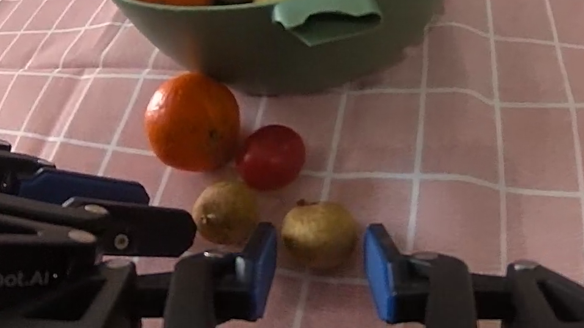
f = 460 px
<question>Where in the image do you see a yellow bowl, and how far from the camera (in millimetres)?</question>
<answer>not visible</answer>
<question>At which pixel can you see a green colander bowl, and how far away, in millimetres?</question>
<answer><180, 20>, 155 mm</answer>
